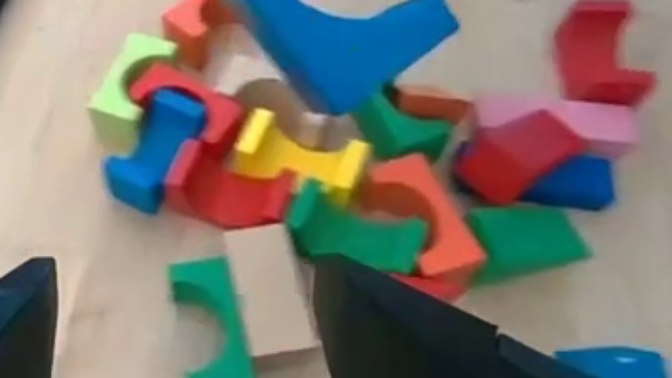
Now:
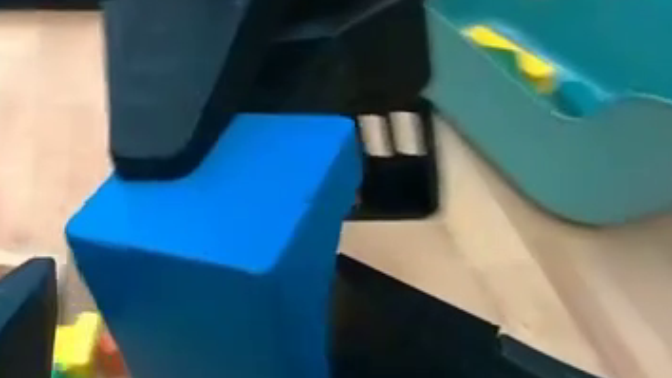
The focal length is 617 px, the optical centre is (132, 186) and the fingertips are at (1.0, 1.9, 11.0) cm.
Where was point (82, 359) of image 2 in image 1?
[346, 184]
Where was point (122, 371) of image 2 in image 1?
[385, 206]
